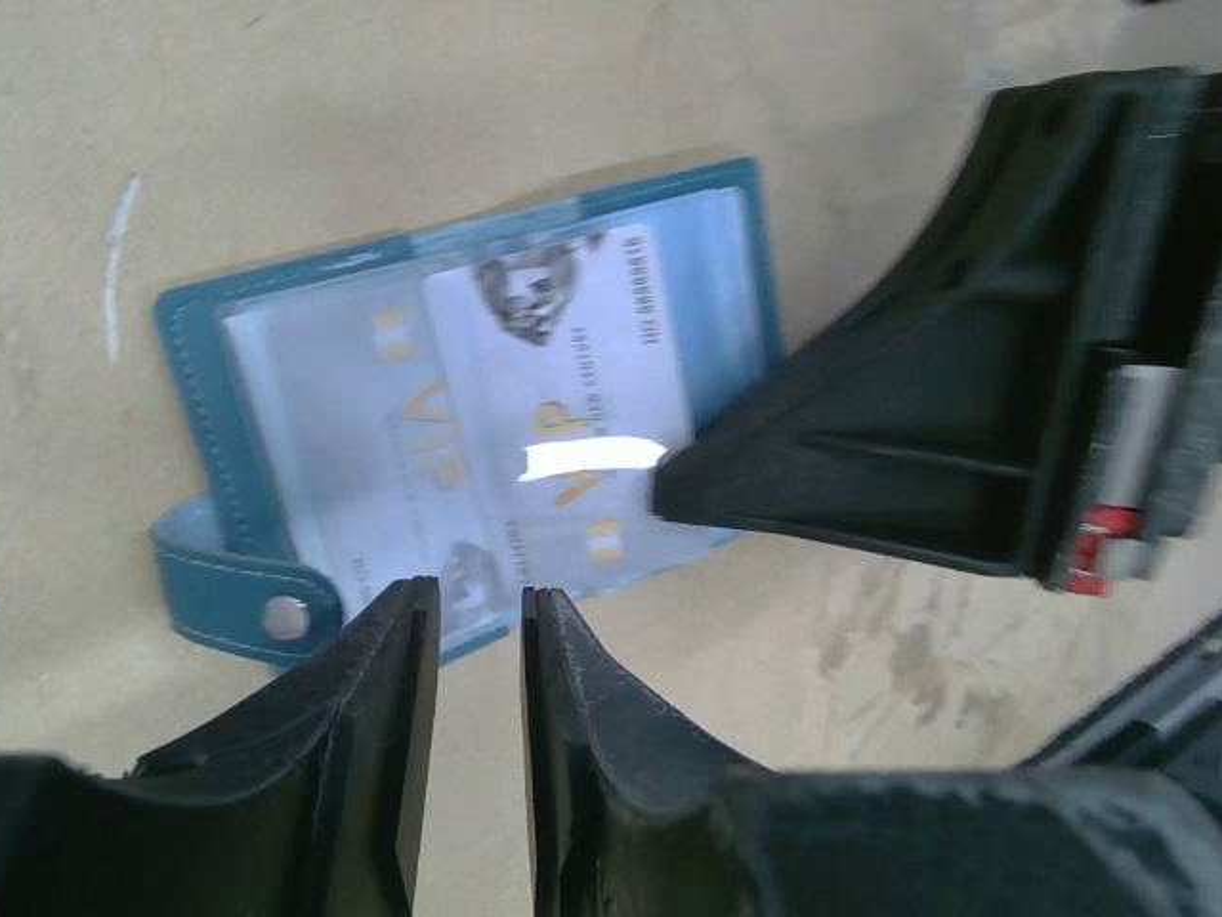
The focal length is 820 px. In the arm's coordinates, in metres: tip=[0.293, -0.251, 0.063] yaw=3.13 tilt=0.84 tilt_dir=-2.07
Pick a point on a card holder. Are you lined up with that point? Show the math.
Card holder: pixel (568, 319)
Where the gripper would land, going straight down: (381, 542)
Offset right in the picture ≈ 0.044 m
Offset up in the picture ≈ 0.054 m
Picture right, in the arm's axes = (cos(yaw), sin(yaw)) = (cos(3.13), sin(3.13)) = (-1.000, 0.012)
Picture up, in the arm's axes = (-sin(yaw), cos(yaw)) = (-0.012, -1.000)
Move = offset right × picture right + offset up × picture up = 0.044 × (-1.000, 0.012) + 0.054 × (-0.012, -1.000) = (-0.045, -0.053) m
Target = tip + move = (0.293, -0.251) + (-0.045, -0.053) = (0.248, -0.304) m
Length of the move = √((-0.045)² + (-0.053)²) = 0.070 m
Lined up (within 0.02 m)? 0.070 ≥ 0.02, so no
